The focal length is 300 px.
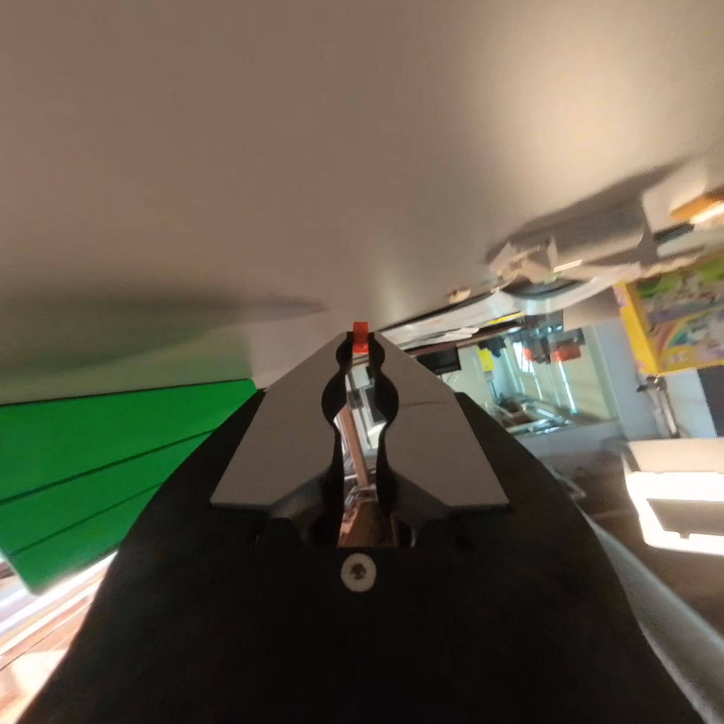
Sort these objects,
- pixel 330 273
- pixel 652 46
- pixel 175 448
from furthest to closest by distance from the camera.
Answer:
pixel 175 448 → pixel 330 273 → pixel 652 46

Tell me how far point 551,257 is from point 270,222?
0.384 ft

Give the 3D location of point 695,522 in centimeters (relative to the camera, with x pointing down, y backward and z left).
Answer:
(26.8, -50.7, -55.6)

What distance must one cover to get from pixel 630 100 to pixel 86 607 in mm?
7368

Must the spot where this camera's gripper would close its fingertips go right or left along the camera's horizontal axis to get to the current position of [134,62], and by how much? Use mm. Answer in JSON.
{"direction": "left", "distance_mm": 24}

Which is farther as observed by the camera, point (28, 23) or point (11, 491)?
point (11, 491)

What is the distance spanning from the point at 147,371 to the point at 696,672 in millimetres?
2892

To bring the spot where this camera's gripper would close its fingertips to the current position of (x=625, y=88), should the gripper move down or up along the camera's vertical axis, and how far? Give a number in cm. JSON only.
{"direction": "up", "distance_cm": 3.7}

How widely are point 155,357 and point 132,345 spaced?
3.3 centimetres

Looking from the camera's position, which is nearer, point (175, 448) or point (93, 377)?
point (93, 377)

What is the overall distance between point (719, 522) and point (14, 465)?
85.3cm

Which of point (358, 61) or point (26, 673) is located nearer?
point (358, 61)

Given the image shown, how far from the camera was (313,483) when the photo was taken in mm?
69

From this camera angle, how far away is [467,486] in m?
0.07

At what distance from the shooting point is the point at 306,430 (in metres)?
0.08

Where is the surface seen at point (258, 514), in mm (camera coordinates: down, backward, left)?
(32, -63, 22)

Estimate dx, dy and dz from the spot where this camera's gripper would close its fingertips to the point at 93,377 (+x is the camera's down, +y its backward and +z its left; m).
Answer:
(0.022, -0.017, 0.150)

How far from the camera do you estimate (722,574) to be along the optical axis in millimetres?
2554

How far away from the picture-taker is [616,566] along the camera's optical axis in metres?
2.42

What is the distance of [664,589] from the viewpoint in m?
2.11

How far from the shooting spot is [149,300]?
0.09 m

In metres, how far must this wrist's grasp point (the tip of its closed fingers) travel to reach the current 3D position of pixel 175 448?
0.21

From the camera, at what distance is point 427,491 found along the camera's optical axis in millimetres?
67

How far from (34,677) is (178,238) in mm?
6551

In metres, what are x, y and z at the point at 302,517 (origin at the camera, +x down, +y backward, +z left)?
(0.036, -0.070, 0.014)

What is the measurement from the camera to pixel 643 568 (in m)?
2.33

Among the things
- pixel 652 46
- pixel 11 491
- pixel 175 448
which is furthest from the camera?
pixel 175 448
